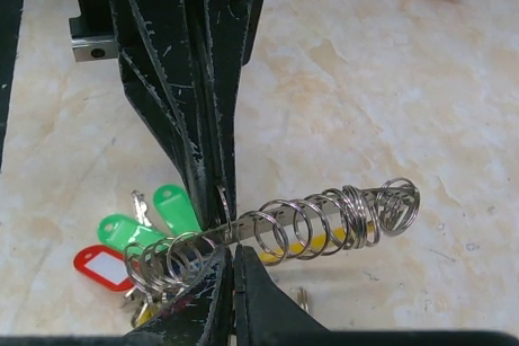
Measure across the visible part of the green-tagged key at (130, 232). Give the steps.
Real size ~ 2.1 cm
Endpoints: (121, 251), (137, 221)
Apparent size = sqrt((137 - 121)**2 + (251 - 221)**2) = 34 px
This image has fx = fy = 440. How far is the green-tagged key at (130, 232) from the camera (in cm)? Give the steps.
Depth = focal length * real size / apparent size = 440 * 2.1 / 34 = 27.2 cm
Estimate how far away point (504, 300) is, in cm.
29.0
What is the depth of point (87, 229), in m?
0.27
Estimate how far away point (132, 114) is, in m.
0.32
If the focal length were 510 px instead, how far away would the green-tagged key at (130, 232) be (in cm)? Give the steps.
Depth = focal length * real size / apparent size = 510 * 2.1 / 34 = 31.5 cm
